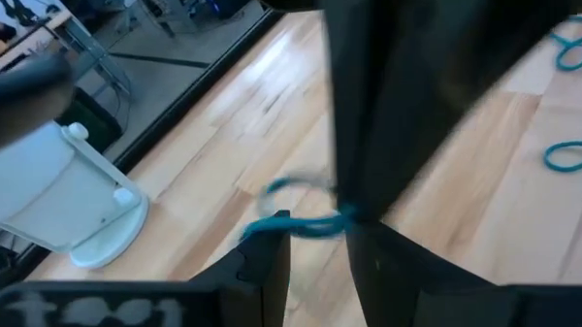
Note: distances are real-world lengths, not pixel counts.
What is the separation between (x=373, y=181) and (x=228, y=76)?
452mm

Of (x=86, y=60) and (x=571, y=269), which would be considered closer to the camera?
(x=571, y=269)

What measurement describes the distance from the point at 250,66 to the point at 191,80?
239.9cm

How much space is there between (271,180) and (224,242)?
2.82 inches

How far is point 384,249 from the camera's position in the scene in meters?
0.074

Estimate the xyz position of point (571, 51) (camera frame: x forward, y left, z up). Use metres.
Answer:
(0.254, -0.228, 0.091)

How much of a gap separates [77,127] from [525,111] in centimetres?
38.4

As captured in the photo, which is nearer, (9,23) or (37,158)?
(37,158)

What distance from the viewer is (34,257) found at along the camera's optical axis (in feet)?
1.249

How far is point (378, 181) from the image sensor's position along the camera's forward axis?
0.074 metres

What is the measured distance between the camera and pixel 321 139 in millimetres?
313

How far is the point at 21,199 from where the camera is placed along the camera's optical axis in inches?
10.40

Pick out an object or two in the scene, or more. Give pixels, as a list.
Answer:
- band (305, 225)

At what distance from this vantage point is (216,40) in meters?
2.976

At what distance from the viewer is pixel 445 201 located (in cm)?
22.0

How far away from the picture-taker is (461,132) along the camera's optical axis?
0.249 m

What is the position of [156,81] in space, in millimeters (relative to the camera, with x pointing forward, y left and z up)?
(2971, 1269, 769)

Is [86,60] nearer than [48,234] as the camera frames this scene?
No
